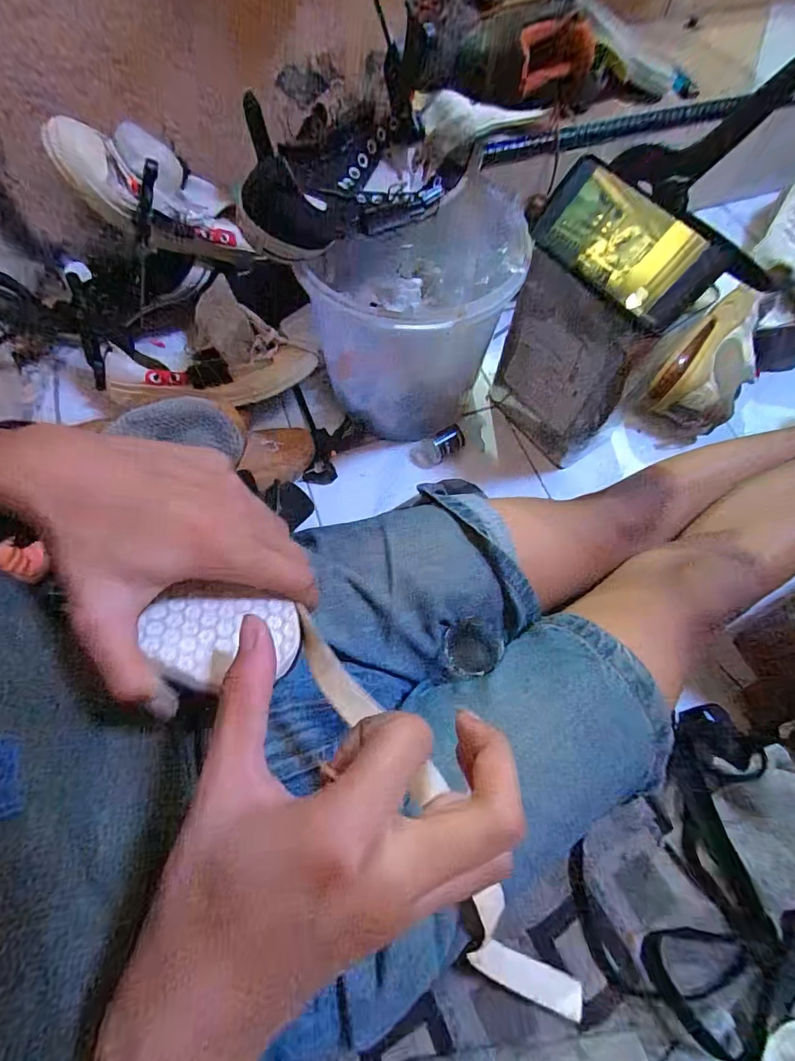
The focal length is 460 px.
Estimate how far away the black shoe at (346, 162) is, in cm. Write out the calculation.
Edges: (246, 176), (465, 176)
Actual size across the line of sight ≈ 21.4 cm
Apparent size = 465 - 246 = 219 px
Distance = focal length × actual size / apparent size = 460 × 21.4 / 219 = 44.9 cm
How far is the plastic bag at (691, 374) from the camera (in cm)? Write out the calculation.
Edges: (745, 286), (657, 437)
Actual size across the line of sight ≈ 23.8 cm
Apparent size = √((745 - 657)² + (437 - 286)²) = 175 px
Distance = focal length × actual size / apparent size = 460 × 23.8 / 175 = 62.6 cm
